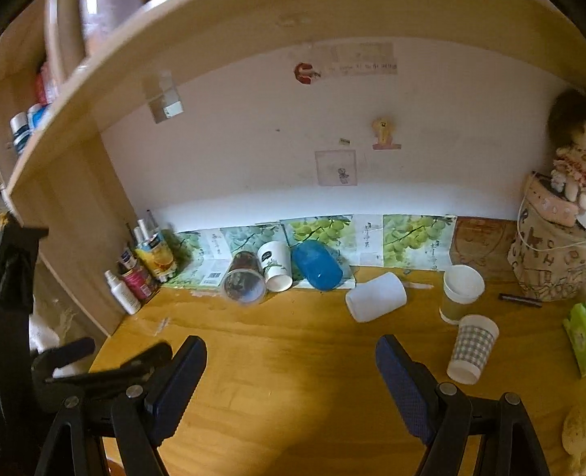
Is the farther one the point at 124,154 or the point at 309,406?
the point at 124,154

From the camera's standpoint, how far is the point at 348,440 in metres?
0.240

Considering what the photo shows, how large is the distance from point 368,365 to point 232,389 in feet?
0.717

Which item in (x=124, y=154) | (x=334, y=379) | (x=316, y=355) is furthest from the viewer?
(x=124, y=154)

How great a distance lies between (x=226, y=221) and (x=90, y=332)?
1.665 ft

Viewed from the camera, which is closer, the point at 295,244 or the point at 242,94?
the point at 242,94

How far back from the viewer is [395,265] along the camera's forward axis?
488mm

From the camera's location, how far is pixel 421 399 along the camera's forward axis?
6.2 centimetres

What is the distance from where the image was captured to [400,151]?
38.8 centimetres

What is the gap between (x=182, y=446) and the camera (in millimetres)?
254

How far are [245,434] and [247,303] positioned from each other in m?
0.261

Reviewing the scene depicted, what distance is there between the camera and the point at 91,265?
456 mm

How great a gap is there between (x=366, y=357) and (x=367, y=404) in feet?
0.258

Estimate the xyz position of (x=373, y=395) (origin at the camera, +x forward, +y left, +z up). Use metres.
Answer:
(0.287, -0.115, -0.216)

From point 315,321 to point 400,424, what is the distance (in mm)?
229

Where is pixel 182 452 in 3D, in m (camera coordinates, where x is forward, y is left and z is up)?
(0.245, 0.171, -0.317)

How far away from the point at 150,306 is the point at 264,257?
0.333 meters

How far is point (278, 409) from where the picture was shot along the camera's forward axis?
0.977 ft

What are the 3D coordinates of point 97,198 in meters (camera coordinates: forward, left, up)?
(0.481, 0.485, 0.118)

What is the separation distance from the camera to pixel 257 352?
388 millimetres

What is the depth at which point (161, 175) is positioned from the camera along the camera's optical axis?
521 millimetres

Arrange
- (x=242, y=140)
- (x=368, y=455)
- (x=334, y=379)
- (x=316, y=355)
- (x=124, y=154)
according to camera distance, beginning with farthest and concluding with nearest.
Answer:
(x=124, y=154) → (x=242, y=140) → (x=316, y=355) → (x=334, y=379) → (x=368, y=455)

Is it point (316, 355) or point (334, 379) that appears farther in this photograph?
point (316, 355)
